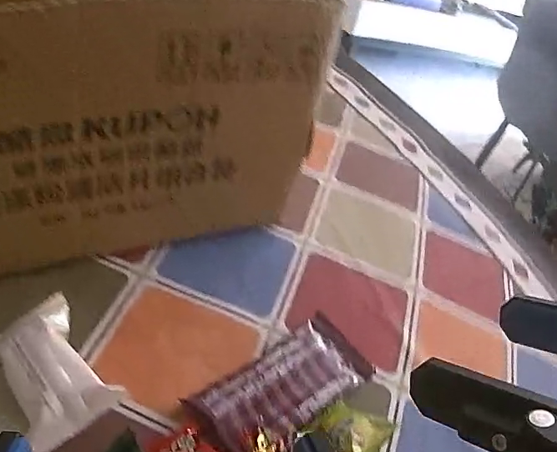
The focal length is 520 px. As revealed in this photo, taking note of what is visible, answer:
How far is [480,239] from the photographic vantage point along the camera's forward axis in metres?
0.378

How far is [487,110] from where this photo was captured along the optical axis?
8.417 ft

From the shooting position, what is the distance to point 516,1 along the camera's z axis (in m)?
3.110

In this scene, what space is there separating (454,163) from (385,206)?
124 mm

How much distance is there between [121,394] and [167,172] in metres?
0.110

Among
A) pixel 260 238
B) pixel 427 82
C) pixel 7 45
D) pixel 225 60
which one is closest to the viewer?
pixel 7 45

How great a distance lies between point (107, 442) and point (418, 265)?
8.94 inches

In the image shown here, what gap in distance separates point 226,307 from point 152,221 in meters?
0.060

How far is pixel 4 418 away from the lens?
0.624 ft

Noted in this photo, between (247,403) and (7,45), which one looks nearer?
(7,45)

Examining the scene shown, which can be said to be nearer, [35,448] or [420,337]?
[35,448]

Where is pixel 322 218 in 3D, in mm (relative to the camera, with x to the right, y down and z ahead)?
(30, -6, 345)

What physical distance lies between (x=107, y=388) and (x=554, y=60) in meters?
1.399

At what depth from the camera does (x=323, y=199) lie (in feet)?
1.183

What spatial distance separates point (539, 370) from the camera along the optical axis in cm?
29.6

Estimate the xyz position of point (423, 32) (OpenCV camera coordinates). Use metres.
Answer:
(0.794, -1.021, 2.497)

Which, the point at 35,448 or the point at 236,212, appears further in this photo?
the point at 236,212

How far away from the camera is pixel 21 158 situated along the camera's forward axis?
200 mm

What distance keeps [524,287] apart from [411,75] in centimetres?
245.0

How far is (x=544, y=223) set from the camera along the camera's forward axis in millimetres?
663

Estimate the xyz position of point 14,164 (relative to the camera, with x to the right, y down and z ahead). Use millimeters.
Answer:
(-111, -30, 200)

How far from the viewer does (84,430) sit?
0.647 ft

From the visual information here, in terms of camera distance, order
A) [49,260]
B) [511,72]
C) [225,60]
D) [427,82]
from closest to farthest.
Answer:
[225,60]
[49,260]
[511,72]
[427,82]
